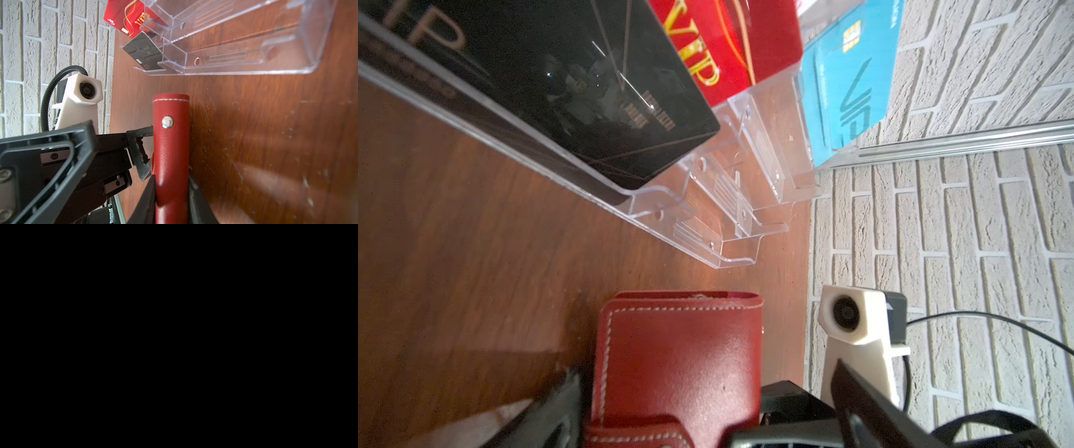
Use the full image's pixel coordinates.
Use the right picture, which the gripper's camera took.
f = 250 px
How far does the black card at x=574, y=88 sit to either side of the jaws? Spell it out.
Left four centimetres.
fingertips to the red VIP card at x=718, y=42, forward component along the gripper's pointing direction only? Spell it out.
Four centimetres.
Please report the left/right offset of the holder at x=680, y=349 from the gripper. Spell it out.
Left one centimetre.
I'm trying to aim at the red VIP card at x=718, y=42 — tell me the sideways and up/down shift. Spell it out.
Right zero centimetres, then up ten centimetres.
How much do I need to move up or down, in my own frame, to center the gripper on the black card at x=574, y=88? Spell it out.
Up nine centimetres.
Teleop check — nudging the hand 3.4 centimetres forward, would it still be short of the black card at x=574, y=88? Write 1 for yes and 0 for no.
0
